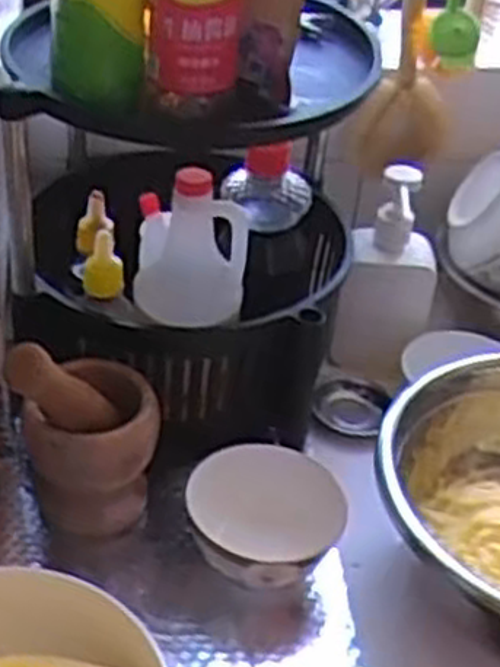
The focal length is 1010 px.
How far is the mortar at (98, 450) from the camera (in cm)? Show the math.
Opposite edges: (87, 359), (88, 538)
Real size ~ 13.9 cm
Size in the image = sqrt((88 - 87)**2 + (538 - 359)**2) = 179 px
Distance from the camera = focal length * real size / size in the image = 1010 * 13.9 / 179 = 78.4 cm
